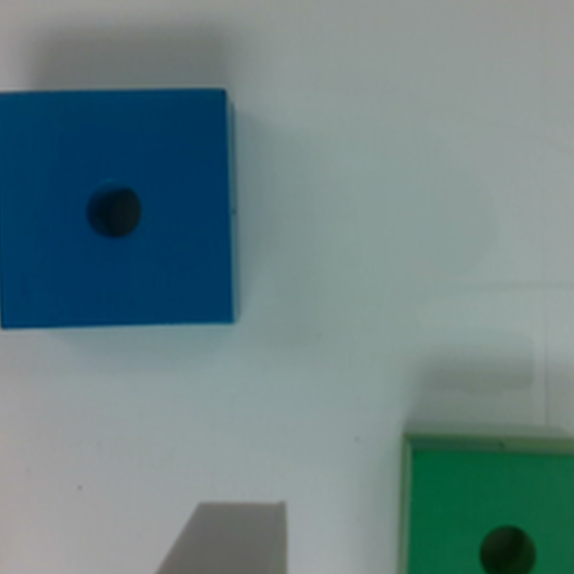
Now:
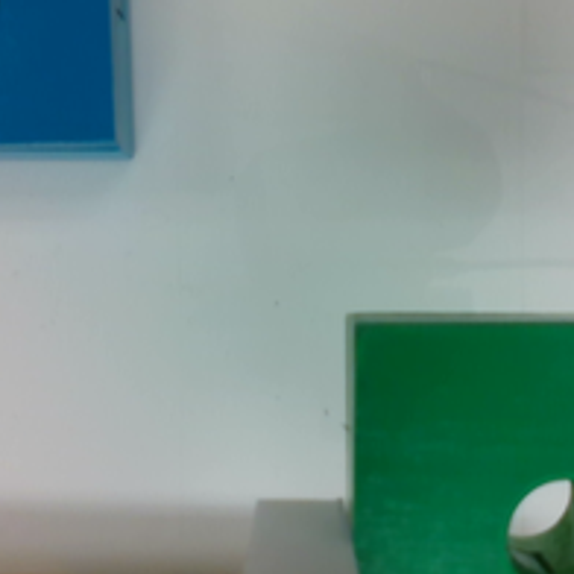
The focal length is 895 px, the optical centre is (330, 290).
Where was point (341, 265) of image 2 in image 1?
[413, 407]
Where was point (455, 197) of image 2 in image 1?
[509, 350]
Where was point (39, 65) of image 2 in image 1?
[173, 262]
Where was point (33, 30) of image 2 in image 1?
[169, 234]
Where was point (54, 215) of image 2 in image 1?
[173, 368]
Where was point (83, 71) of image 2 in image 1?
[208, 266]
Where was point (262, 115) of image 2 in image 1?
[346, 283]
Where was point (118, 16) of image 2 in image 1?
[233, 214]
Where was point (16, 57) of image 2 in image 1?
[154, 255]
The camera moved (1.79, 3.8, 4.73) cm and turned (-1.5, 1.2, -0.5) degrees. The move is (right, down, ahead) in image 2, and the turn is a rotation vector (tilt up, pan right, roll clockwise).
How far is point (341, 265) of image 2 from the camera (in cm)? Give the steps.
Same point in image 1: (413, 407)
Lens distortion: small
Without the rotation = (413, 407) rotated by (1.5, -1.2, 0.5) degrees = (393, 384)
Disparity in y = 384 - 265 = 119 px
Pixels from centre = 384 - 290 = 94 px
Depth = (focal length × move down - pixels from centre × move ahead) / disparity = (895 × 3.8 - 94 × 4.73) / 119 = (3401 - 444.62) / 119 = 2956.38 / 119 = 24.8 cm
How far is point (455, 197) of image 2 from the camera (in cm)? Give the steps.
Same point in image 1: (509, 350)
Lens distortion: small
Without the rotation = (509, 350) rotated by (1.5, -1.2, 0.5) degrees = (489, 328)
Disparity in y = 328 - 197 = 131 px
Pixels from centre = 328 - 290 = 38 px
Depth = (focal length × move down - pixels from centre × move ahead) / disparity = (895 × 3.8 - 38 × 4.73) / 131 = (3401 - 179.74) / 131 = 3221.26 / 131 = 24.6 cm
